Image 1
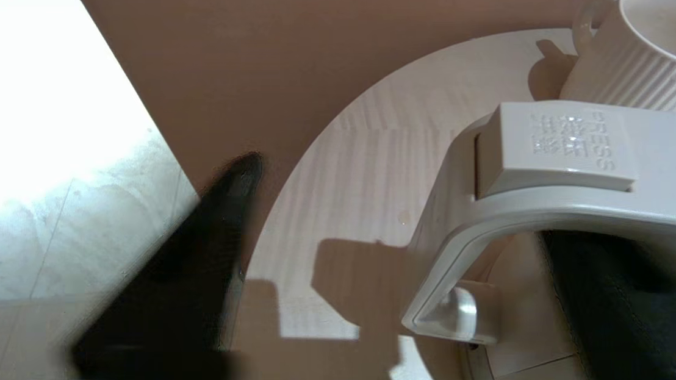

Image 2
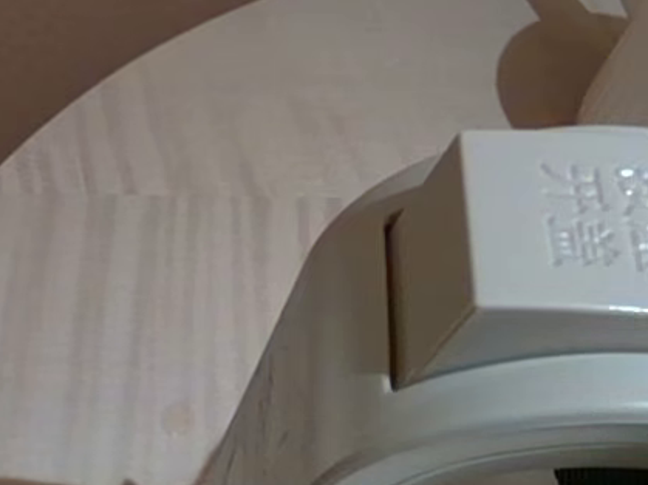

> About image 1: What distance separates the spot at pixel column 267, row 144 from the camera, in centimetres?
Maybe 59.1 cm.
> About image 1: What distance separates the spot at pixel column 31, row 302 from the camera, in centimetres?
Its depth is about 106.0 cm.
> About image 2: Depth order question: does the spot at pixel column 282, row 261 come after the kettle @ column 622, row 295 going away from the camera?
Yes.
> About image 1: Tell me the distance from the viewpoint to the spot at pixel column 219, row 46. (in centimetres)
Around 44.8 cm.
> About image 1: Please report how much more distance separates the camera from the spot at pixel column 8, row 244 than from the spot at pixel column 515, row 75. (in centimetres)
by 76.8 cm
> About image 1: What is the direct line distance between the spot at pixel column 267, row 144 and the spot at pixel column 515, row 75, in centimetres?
Looks like 35.3 cm.
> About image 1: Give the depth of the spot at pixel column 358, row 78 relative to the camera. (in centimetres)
About 48.6 cm from the camera.
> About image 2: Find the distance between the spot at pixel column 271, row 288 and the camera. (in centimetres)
Its depth is about 32.2 cm.
